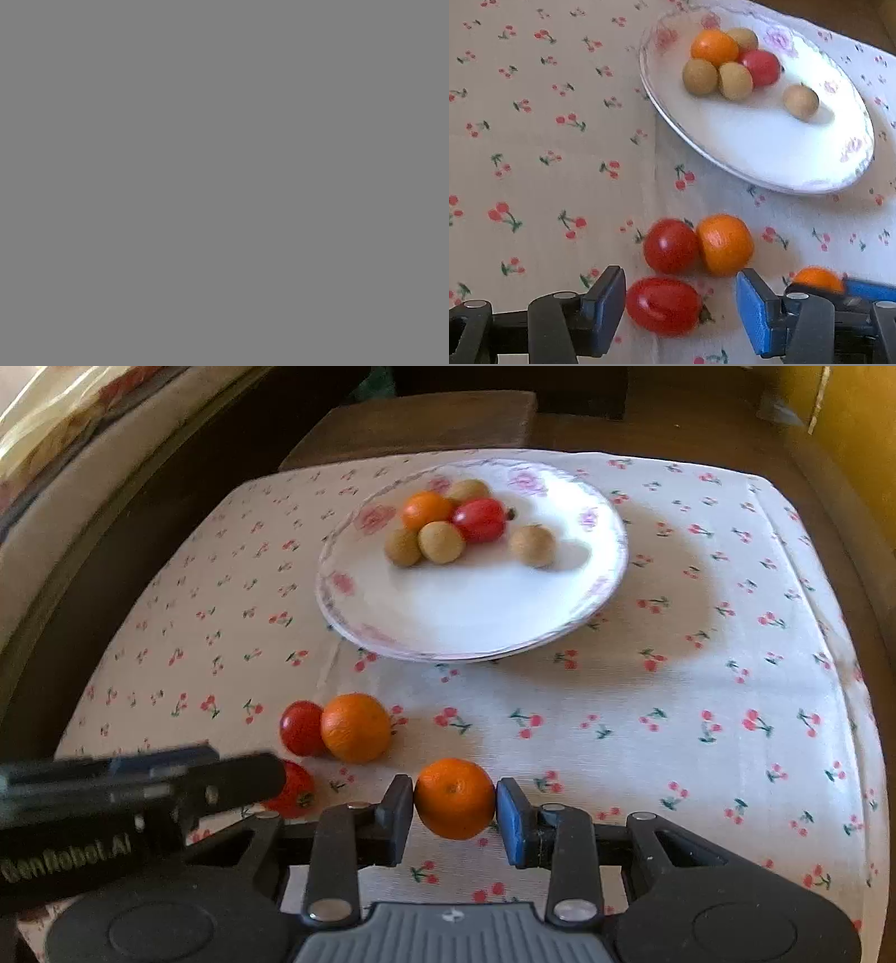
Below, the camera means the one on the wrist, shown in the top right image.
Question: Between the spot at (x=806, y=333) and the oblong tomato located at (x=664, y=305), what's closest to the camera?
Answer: spot at (x=806, y=333)

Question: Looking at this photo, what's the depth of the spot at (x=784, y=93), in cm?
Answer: 30.5

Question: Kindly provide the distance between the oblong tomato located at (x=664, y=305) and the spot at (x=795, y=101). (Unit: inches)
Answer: 7.4

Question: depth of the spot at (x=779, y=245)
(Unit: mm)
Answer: 248

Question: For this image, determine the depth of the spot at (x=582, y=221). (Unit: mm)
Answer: 218

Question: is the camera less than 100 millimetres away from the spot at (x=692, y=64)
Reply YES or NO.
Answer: NO

